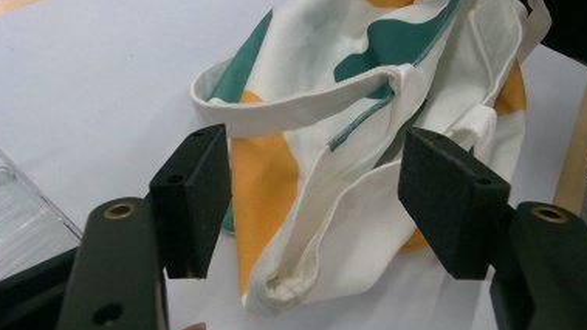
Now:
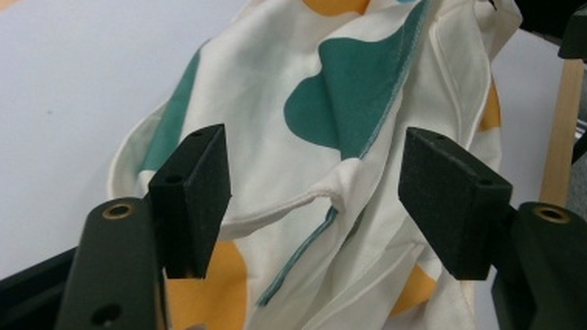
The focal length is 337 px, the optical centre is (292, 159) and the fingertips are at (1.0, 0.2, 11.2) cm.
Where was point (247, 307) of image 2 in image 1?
[293, 204]
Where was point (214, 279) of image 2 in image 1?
[273, 173]
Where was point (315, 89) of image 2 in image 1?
[361, 61]
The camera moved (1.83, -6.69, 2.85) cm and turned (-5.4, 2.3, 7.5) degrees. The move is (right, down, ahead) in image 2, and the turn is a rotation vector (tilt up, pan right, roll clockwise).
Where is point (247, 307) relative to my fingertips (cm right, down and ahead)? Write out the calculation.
Match in image 1: (293, 204)
Lens distortion: small
With the camera's turn undone = (293, 204) rotated by (5.4, -2.3, -7.5) degrees = (283, 172)
Shift in y = 172 - 307 = -135 px
Pixels from centre = 172 - 159 = 13 px
Depth = (focal length × move down - pixels from centre × move ahead) / shift = (337 × (-6.69) - 13 × 2.85) / (-135) = (-2254.53 - 37.05) / (-135) = -2291.58 / (-135) = 17.0 cm
Right of the camera = (x - centre x) × depth / focal length = (247 - 292) × 17.0 / 337 = -2.3 cm
Down from the camera = (y - centre y) × depth / focal length = (307 - 159) × 17.0 / 337 = 7.5 cm
Offset = (right, down, depth) - fingertips = (-2.3, 7.5, 17.0) - (1.0, 0.2, 11.2) = (-3.3, 7.3, 5.8) cm
Is that point where the fingertips would close? no
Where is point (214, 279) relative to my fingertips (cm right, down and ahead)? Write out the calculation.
Match in image 1: (273, 173)
Lens distortion: small
With the camera's turn undone = (273, 173) rotated by (5.4, -2.3, -7.5) degrees = (259, 145)
Shift in y = 145 - 279 = -134 px
Pixels from centre = 145 - 159 = -14 px
Depth = (focal length × move down - pixels from centre × move ahead) / shift = (337 × (-6.69) - (-14) × 2.85) / (-134) = (-2254.53 - (-39.9)) / (-134) = -2214.63 / (-134) = 16.5 cm
Right of the camera = (x - centre x) × depth / focal length = (214 - 292) × 16.5 / 337 = -3.8 cm
Down from the camera = (y - centre y) × depth / focal length = (279 - 159) × 16.5 / 337 = 5.9 cm
Offset = (right, down, depth) - fingertips = (-3.8, 5.9, 16.5) - (1.0, 0.2, 11.2) = (-4.8, 5.7, 5.3) cm
Is that point where the fingertips would close? no
